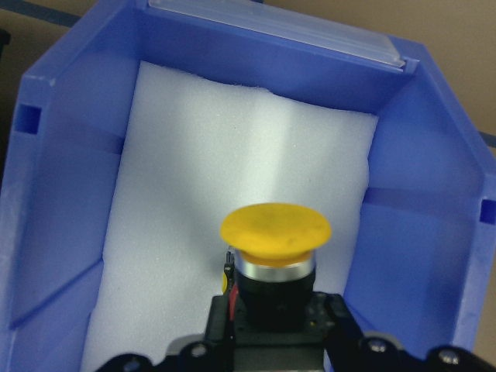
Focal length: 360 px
From the tips of the fingers, how far is it to the yellow-capped button at (269, 232)?
[a] 13.8 centimeters
[b] 7.9 centimeters
[c] 23.9 centimeters
[d] 4.6 centimeters
=> [d] 4.6 centimeters
Would the blue plastic bin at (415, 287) remain out ahead of the end effector after it moves 2 centimeters forward?
[a] Yes
[b] No
=> [a] Yes
The gripper needs to line up with the blue plastic bin; what side-to-side move does that take?
[a] right: 7.6 centimeters
[b] left: 7.6 centimeters
=> [a] right: 7.6 centimeters
Seen from my wrist camera, is the blue plastic bin above or below my line, and how far?
=> up: 0.1 centimeters
